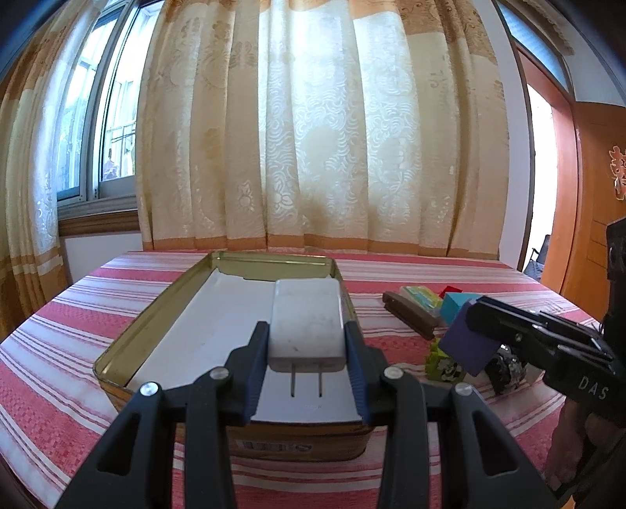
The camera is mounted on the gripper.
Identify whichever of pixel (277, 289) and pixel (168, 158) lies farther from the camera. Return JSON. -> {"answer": "pixel (168, 158)"}
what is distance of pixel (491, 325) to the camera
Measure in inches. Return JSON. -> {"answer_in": 4.2}
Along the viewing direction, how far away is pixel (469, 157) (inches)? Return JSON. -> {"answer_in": 19.3}
